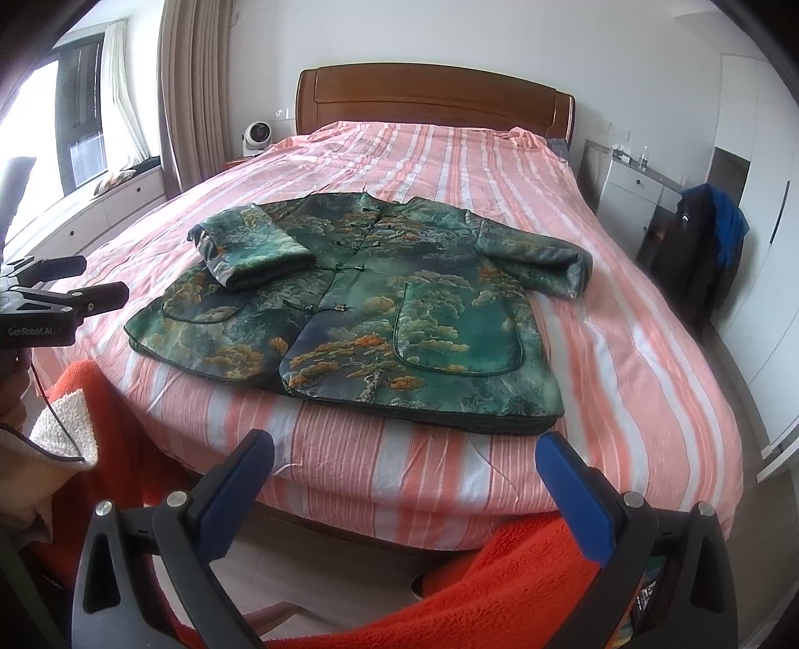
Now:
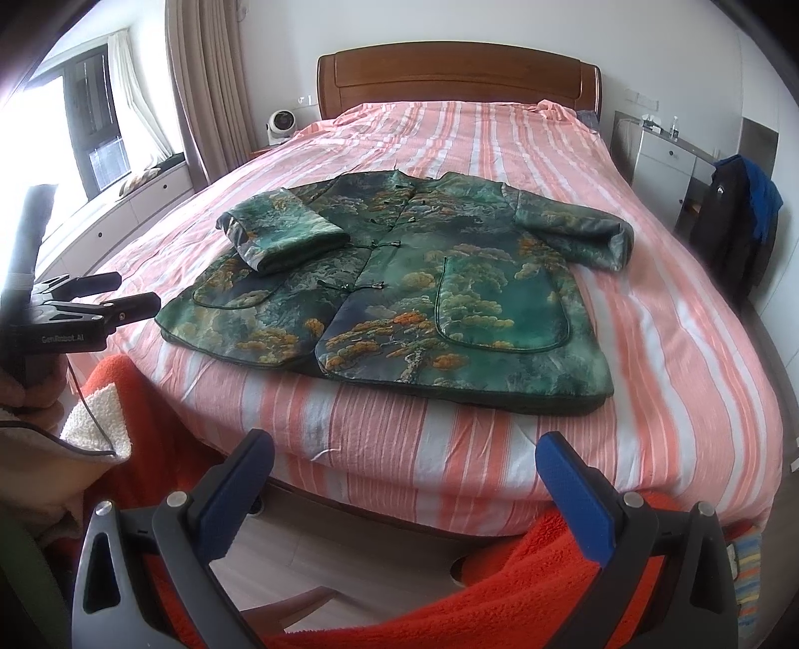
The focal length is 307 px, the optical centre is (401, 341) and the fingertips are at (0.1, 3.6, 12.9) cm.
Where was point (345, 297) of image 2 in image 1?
[309, 318]
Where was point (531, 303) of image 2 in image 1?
[486, 329]
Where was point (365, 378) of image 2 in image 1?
[326, 396]
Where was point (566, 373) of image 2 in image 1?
[517, 396]
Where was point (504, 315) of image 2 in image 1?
[459, 340]
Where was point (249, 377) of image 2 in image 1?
[215, 391]
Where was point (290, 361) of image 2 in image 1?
[255, 378]
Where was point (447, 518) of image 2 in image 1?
[405, 533]
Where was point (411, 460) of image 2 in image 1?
[369, 475]
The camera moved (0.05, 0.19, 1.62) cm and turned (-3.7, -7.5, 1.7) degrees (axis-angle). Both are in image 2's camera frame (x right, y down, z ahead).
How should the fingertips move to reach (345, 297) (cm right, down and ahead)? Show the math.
Match in image 1: (309, 318)
Lens distortion: small
Corrected for the turn = (309, 318) rotated by (3.7, 7.5, -1.7) degrees = (350, 301)
Disparity in x = 350 - 345 = 5 px, too small to triangulate
Depth by eye ~ 34.8 cm
Right of the camera ~ -6.5 cm
Down from the camera ~ -5.1 cm
From the fingertips = (right, down, depth) - fingertips = (-6.5, -5.1, 34.8) - (0.1, 3.6, 12.9) = (-6.6, -8.7, 21.9) cm
If I closed now, would that point be between the fingertips? no
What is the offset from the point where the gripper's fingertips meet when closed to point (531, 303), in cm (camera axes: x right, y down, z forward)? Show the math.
Match in image 1: (486, 329)
Lens distortion: small
Corrected for the turn = (486, 329) rotated by (3.7, 7.5, -1.7) degrees = (531, 305)
Disparity in y = 305 - 303 = 2 px, too small to triangulate
Depth by eye ~ 31.3 cm
Right of the camera ~ 14.2 cm
Down from the camera ~ -4.2 cm
From the fingertips = (right, down, depth) - fingertips = (14.2, -4.2, 31.3) - (0.1, 3.6, 12.9) = (14.1, -7.8, 18.4) cm
If I closed now, would that point be between the fingertips? no
